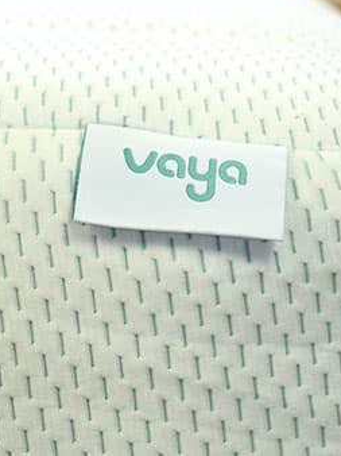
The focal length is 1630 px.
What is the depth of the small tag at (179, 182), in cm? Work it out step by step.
Edge pixels: (78, 172), (286, 199)
True size ≈ 11.6 cm
Size in pixels = √((286 − 78)² + (199 − 172)²) = 210 px
Distance = focal length × true size / size in pixels = 1630 × 11.6 / 210 = 90.0 cm
